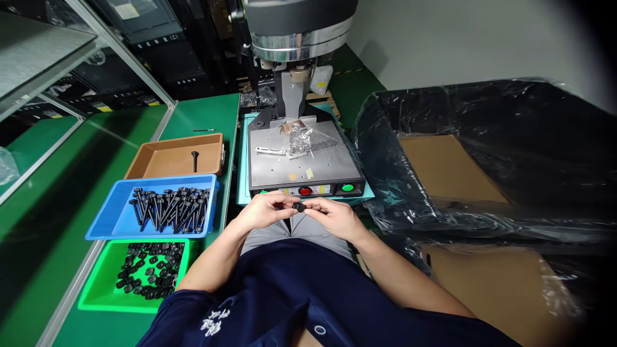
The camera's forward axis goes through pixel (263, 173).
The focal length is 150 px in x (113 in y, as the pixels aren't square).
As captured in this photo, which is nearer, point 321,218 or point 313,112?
point 321,218

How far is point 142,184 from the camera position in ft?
1.956

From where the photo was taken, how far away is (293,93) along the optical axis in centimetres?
31.1

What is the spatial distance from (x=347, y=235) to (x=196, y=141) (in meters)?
0.662

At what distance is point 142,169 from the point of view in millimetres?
642

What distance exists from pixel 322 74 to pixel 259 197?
197.9cm

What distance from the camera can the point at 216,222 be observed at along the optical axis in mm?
481

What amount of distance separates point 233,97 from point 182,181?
28.67 inches

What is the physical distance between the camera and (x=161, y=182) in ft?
1.918

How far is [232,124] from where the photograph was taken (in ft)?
2.379

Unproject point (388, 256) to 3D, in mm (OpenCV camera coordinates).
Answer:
(220, 193, 265)

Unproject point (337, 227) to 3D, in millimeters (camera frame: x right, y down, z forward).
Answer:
(140, 133, 283)

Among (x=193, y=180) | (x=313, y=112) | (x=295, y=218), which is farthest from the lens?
(x=313, y=112)

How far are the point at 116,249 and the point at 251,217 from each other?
46.4cm

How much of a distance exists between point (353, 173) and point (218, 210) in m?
0.479

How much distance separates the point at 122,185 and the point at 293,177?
0.626 m

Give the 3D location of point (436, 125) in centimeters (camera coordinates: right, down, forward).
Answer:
(76.1, -28.4, 66.2)

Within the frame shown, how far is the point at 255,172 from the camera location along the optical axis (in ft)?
1.834

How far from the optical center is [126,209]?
0.538 m

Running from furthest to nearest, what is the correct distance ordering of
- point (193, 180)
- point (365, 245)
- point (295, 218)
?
point (295, 218) → point (193, 180) → point (365, 245)

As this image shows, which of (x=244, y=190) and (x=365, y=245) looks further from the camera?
(x=244, y=190)

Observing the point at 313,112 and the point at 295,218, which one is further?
the point at 313,112

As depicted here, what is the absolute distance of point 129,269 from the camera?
0.431 m
